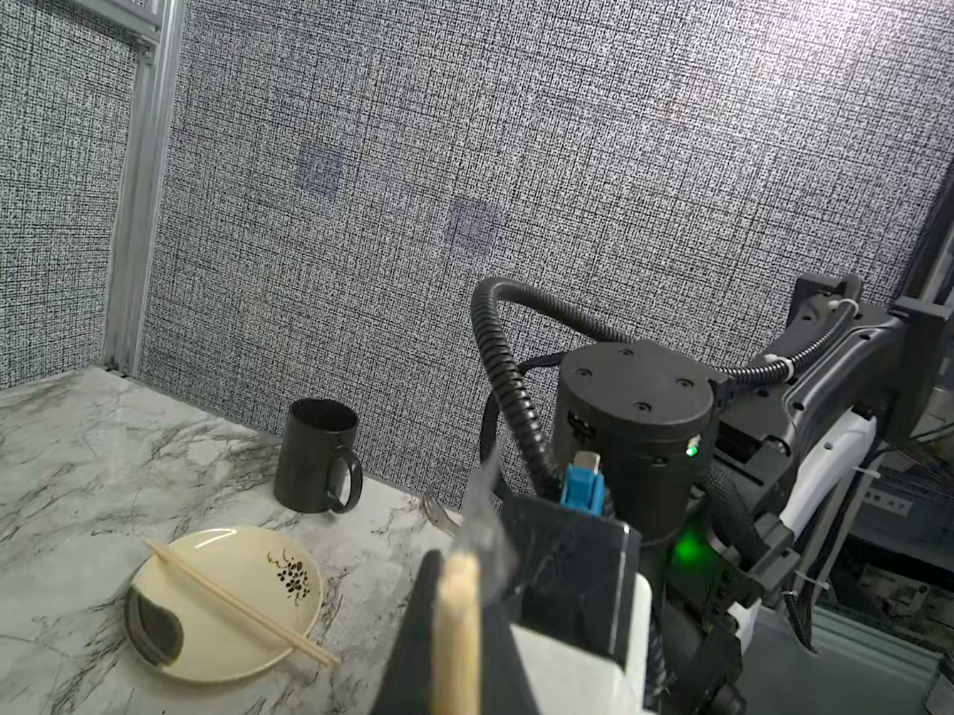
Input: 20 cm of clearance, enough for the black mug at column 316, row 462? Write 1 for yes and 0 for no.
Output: 1
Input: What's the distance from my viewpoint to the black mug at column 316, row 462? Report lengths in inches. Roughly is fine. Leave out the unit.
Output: 20
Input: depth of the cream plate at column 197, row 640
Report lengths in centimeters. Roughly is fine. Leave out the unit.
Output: 34
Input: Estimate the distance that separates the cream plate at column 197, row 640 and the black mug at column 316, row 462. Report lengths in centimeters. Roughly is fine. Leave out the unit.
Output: 19
